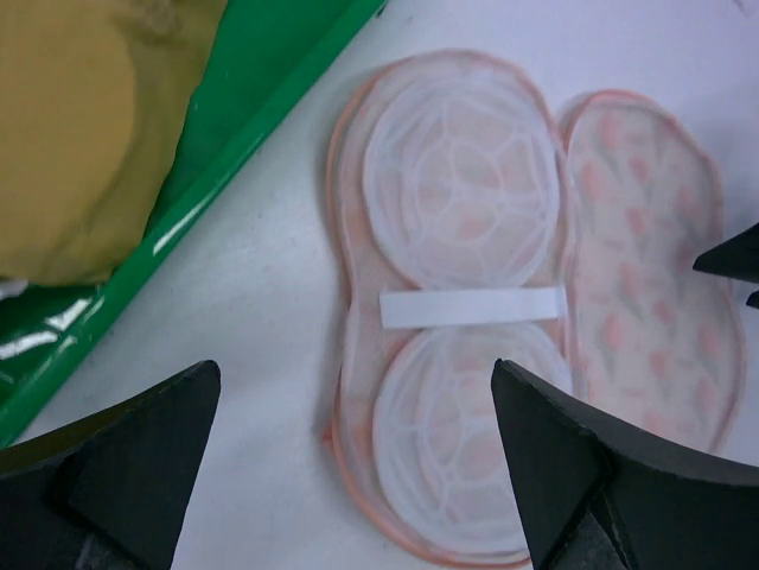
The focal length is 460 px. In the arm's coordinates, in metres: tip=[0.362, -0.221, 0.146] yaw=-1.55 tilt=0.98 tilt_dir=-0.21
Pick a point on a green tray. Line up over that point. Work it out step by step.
Green tray: at (249, 131)
Going straight down, the gripper lands at: (295, 351)
Gap right in the picture ≈ -0.034 m
Gap up in the picture ≈ 0.102 m
Picture right, in the arm's axes = (cos(yaw), sin(yaw)) = (cos(-1.55), sin(-1.55)) = (0.021, -1.000)
Picture up, in the arm's axes = (-sin(yaw), cos(yaw)) = (1.000, 0.021)
Move = gap right * picture right + gap up * picture up = -0.034 * (0.021, -1.000) + 0.102 * (1.000, 0.021) = (0.101, 0.036) m
Target = tip + move = (0.362, -0.221) + (0.101, 0.036) = (0.463, -0.185) m
Distance to move = sqrt(0.101^2 + 0.036^2) = 0.107 m
Lined up before moving (within 0.02 m)? 0.107 >= 0.02, so no
